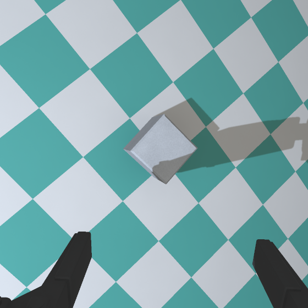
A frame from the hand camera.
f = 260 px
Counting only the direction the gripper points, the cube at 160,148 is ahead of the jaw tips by 69 millimeters.
